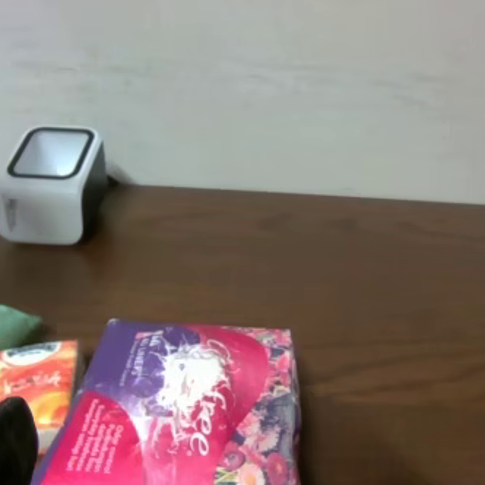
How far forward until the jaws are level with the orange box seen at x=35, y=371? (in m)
Approx. 0.160 meters.

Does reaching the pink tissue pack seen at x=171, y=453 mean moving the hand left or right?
My answer: left.

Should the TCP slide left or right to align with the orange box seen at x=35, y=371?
Left, I think.

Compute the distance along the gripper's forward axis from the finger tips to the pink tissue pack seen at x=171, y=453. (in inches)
3.4 inches along the approach axis.

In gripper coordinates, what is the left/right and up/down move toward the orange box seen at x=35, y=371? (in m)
Move the gripper 0.139 meters to the left and 0.109 meters down.

